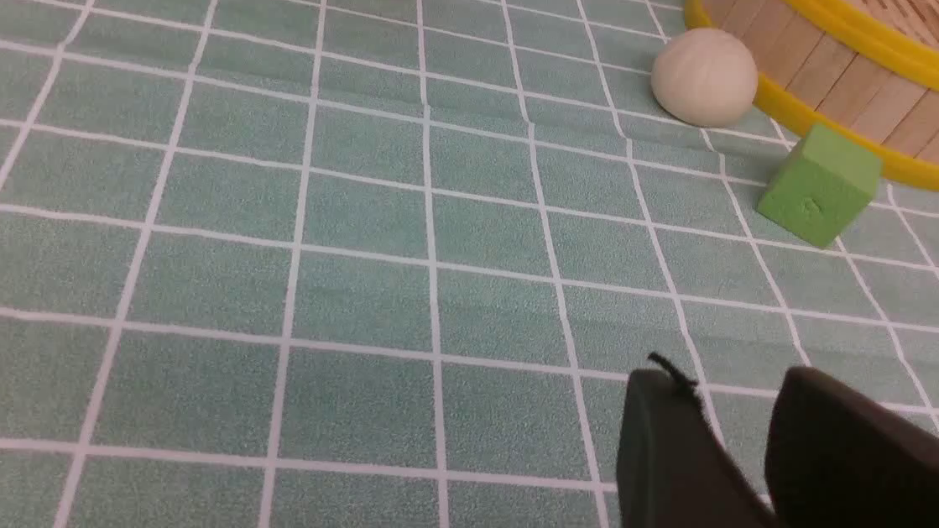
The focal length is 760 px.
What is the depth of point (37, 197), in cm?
24.2
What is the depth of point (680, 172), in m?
0.34
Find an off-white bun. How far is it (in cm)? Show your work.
Position in the image: (704, 75)
Endpoints: (653, 64), (756, 89)
Span in pixels = sqrt((756 - 653)^2 + (89 - 64)^2) = 106 px
Real span: about 5.0 cm
Depth = focal length * real span / span in pixels = 760 * 5.0 / 106 = 35.8 cm
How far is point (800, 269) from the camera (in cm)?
32.1
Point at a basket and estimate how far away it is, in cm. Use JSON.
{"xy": [833, 67], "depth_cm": 37.3}
